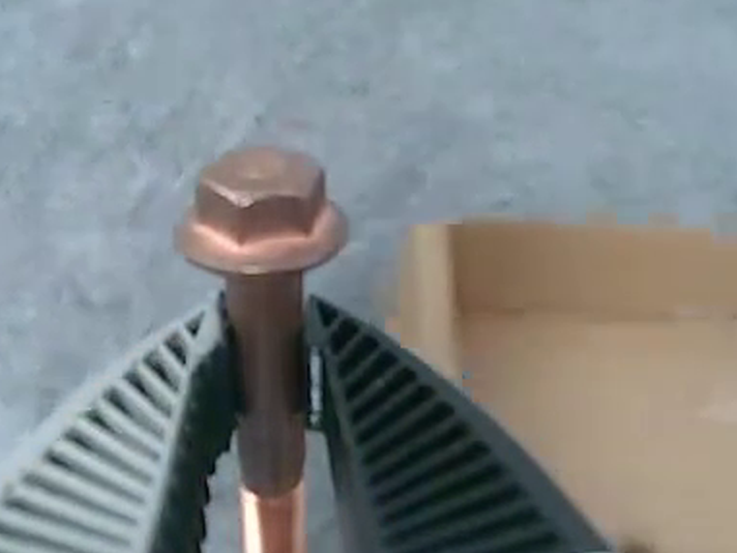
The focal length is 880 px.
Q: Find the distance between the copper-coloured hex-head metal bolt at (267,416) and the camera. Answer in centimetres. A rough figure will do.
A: 12 cm
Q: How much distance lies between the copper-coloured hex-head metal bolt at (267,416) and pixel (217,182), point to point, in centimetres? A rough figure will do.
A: 4 cm
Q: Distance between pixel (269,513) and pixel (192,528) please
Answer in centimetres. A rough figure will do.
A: 4 cm
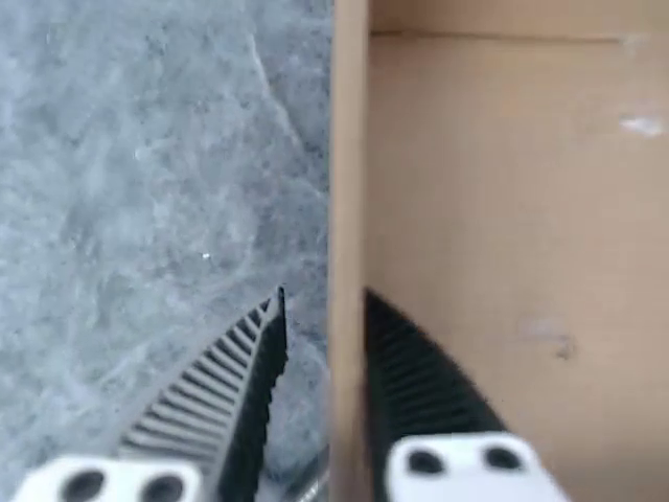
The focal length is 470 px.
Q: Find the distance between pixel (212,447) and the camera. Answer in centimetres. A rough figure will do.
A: 8 cm
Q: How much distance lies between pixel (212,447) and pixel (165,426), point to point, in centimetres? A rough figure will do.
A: 1 cm
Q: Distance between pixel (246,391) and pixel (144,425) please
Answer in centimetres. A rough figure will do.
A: 2 cm
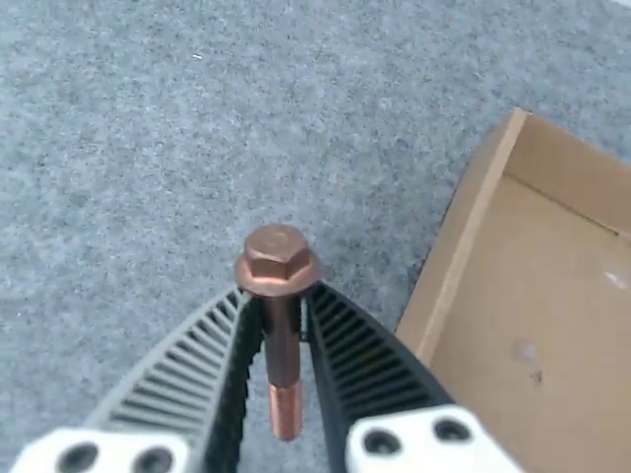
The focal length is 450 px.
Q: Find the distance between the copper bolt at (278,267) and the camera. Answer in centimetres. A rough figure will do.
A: 10 cm
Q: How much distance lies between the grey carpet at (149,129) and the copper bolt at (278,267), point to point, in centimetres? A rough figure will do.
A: 13 cm
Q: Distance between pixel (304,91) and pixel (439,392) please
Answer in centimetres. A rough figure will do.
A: 17 cm
